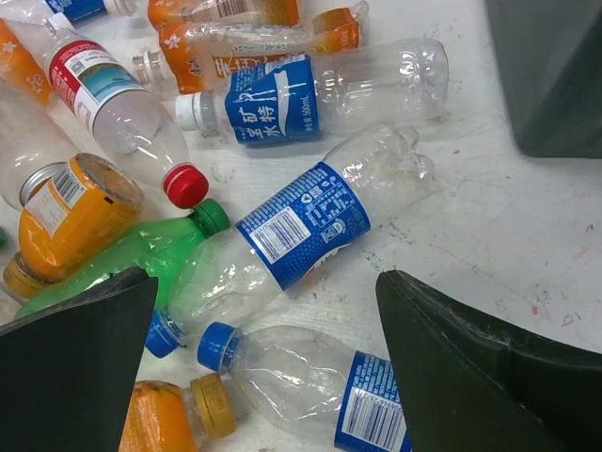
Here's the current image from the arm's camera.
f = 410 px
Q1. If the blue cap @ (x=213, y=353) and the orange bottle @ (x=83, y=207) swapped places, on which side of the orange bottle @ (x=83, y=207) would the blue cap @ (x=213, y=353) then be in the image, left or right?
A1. left

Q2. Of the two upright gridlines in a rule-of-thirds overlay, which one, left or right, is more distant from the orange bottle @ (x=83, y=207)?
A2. right

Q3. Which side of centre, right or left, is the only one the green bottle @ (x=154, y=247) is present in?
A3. left

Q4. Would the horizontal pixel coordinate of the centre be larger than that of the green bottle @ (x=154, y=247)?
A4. yes

